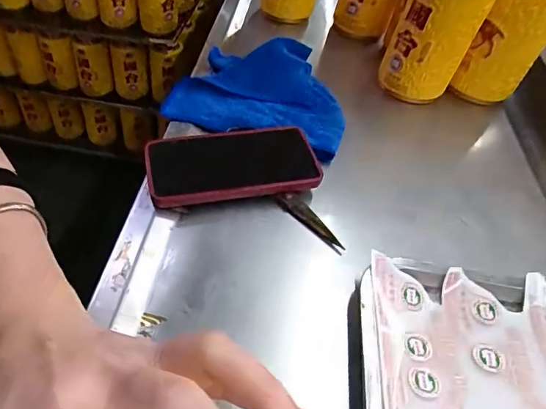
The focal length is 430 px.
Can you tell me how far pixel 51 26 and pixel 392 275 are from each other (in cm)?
99.1

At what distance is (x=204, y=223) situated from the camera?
1.303ft

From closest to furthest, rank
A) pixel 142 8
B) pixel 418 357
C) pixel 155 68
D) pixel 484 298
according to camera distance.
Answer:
pixel 418 357
pixel 484 298
pixel 142 8
pixel 155 68

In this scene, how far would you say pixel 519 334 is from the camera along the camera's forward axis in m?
0.367

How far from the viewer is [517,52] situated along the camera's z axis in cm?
58.2

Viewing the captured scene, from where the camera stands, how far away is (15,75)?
3.591 feet

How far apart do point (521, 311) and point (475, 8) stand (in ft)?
1.099

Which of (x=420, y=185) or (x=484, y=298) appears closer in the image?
(x=484, y=298)

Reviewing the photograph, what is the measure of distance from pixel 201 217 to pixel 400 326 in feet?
0.623

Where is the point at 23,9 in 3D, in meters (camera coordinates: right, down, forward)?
(-0.602, -0.470, 0.944)

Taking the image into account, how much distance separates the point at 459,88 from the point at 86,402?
62.0cm

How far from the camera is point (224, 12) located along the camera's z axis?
1672mm

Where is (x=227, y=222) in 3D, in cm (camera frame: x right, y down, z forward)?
(-4.5, 1.7, 40.4)

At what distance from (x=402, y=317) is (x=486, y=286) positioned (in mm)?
81

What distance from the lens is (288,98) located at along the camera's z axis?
0.523m

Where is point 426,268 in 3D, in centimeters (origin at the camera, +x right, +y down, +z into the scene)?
(12.6, 5.3, 38.1)

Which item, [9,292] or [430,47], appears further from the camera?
[430,47]

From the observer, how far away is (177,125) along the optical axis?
1.555 feet

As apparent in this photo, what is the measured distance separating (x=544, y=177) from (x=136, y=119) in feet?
3.075

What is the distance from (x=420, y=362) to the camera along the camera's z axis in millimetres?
336

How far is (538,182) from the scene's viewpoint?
677mm

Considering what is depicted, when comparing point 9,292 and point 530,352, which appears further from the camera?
point 530,352

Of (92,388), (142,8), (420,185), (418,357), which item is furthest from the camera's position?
(142,8)
